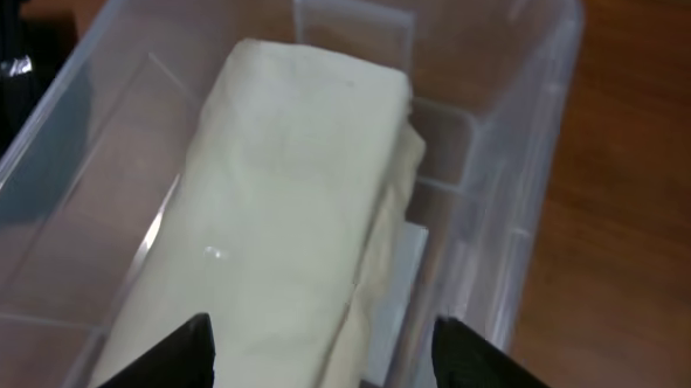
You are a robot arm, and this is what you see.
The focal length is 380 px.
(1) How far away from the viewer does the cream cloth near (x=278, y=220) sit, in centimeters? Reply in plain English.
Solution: From where the picture was taken, the cream cloth near (x=278, y=220) is about 25.3 cm away.
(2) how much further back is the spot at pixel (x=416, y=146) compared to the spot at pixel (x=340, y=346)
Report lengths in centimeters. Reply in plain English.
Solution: Seen from the camera, the spot at pixel (x=416, y=146) lies further off than the spot at pixel (x=340, y=346) by about 6.1 cm.
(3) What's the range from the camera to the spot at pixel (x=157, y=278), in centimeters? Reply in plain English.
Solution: The depth of the spot at pixel (x=157, y=278) is 25.1 cm.
